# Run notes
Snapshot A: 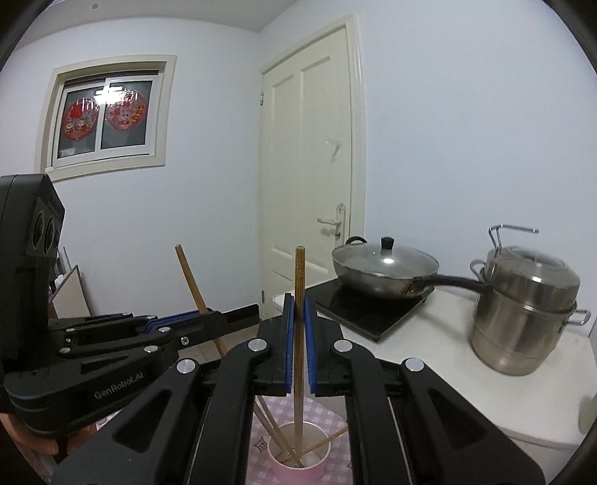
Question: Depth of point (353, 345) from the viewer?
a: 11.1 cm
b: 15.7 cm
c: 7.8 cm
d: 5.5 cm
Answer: c

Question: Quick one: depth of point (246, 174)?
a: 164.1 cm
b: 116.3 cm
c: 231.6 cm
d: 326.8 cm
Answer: a

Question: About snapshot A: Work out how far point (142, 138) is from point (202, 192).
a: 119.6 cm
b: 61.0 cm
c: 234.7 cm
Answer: b

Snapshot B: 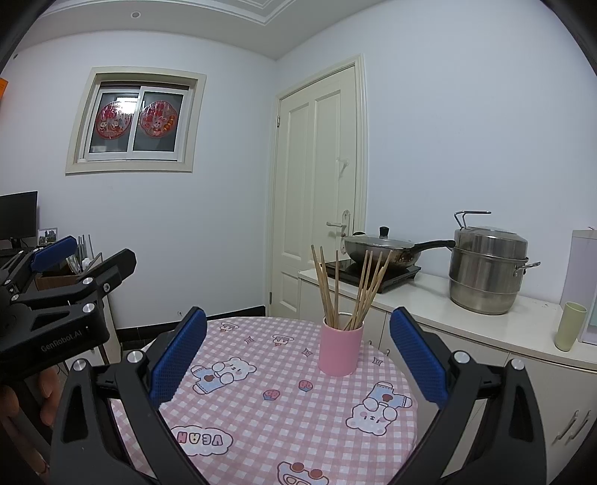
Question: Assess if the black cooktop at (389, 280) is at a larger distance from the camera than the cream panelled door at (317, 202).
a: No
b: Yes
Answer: a

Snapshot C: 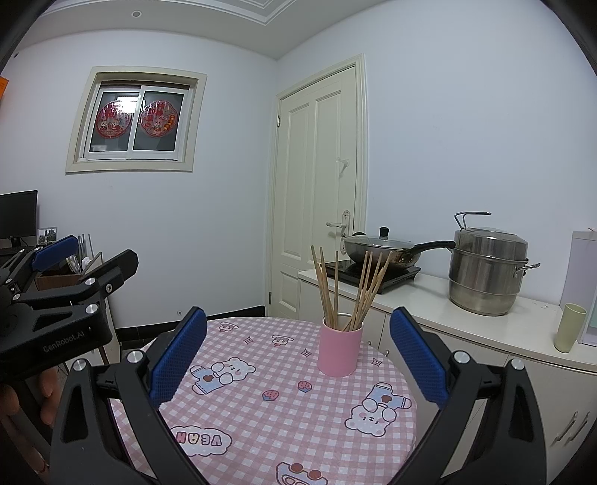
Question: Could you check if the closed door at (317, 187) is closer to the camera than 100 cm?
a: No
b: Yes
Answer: a

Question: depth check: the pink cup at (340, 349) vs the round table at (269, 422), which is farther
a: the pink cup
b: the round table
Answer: a

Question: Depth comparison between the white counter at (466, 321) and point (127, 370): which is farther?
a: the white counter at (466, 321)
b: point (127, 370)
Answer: a

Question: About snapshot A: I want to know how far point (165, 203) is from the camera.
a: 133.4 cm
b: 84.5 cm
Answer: a

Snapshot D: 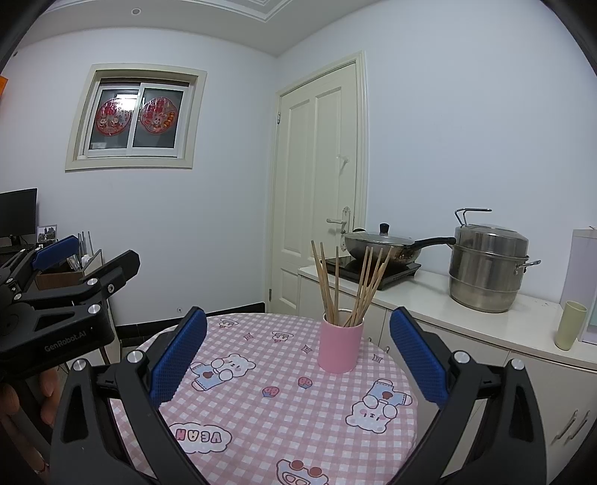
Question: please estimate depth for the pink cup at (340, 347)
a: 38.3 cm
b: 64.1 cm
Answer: a

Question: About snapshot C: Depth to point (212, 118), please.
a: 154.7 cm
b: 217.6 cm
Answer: a

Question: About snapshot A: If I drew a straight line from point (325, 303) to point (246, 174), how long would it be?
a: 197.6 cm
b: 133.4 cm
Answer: b

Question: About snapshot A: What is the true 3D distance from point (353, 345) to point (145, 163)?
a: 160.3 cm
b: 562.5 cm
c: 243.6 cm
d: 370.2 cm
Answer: a

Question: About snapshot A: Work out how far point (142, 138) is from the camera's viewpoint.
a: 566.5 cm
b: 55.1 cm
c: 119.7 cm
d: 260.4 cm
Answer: c

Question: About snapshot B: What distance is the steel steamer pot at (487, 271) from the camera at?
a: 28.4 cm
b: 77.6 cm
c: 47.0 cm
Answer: c

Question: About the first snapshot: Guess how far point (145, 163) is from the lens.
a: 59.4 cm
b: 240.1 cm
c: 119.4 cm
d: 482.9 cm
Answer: c

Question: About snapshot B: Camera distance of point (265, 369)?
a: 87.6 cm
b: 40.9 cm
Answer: b

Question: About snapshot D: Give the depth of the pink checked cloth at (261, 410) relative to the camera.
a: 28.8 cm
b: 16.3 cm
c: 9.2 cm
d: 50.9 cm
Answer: a

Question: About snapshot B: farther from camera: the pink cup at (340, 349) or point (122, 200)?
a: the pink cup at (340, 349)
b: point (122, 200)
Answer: b

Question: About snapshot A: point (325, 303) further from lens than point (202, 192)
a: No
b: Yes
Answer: a

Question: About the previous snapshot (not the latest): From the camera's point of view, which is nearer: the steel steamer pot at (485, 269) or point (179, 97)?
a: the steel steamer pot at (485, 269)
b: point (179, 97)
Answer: a

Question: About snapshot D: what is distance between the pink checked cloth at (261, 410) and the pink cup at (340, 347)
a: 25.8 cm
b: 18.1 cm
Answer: b

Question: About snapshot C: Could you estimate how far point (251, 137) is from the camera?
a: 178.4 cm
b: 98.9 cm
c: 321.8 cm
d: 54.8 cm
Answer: a

